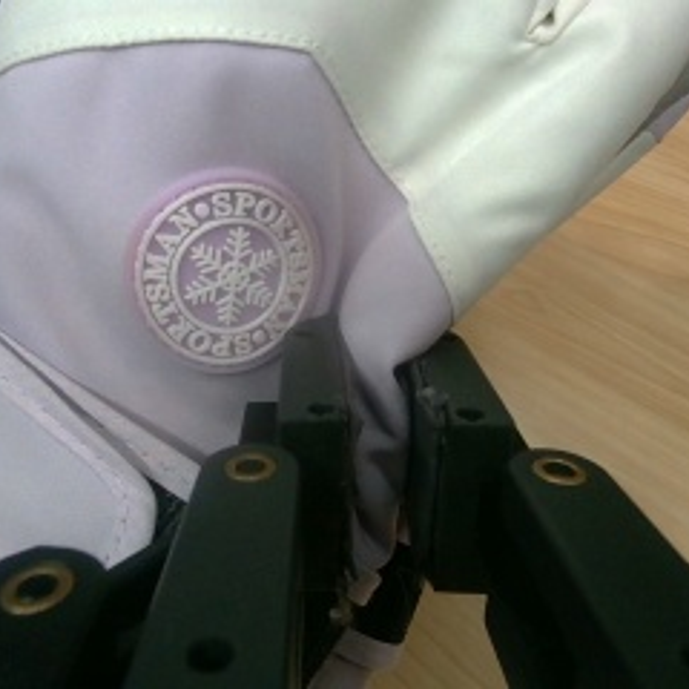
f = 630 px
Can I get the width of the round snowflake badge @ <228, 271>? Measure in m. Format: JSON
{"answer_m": 0.028}
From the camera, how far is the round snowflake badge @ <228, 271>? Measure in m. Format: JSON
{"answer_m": 0.092}
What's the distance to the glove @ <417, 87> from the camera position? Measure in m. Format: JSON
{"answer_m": 0.091}
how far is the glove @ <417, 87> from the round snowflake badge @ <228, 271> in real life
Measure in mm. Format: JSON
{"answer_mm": 39}
